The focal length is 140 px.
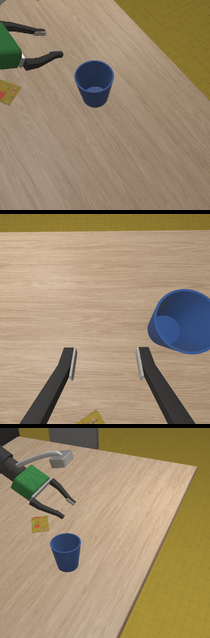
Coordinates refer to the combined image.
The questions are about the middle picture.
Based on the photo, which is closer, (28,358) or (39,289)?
(28,358)

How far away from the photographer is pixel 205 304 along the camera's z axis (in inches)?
7.39

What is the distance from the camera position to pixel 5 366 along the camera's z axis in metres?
0.251

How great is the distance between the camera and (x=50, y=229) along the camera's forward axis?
1.127m

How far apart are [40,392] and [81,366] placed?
13.9cm

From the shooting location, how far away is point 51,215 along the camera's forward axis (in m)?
1.157

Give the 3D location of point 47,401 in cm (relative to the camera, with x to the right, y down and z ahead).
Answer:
(-4.2, 6.0, 10.5)

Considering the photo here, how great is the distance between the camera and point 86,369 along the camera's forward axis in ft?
0.804

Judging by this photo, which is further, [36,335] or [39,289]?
[39,289]

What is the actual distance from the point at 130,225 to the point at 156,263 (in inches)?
40.61

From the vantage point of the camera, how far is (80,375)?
243 mm

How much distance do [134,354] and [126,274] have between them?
153 mm

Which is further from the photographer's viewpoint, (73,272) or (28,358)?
(73,272)

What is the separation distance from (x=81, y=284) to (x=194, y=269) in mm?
221

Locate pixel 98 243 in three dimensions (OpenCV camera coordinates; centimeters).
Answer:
(-1.3, -15.7, 30.0)

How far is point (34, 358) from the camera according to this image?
252mm

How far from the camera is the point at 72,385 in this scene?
24.0 cm

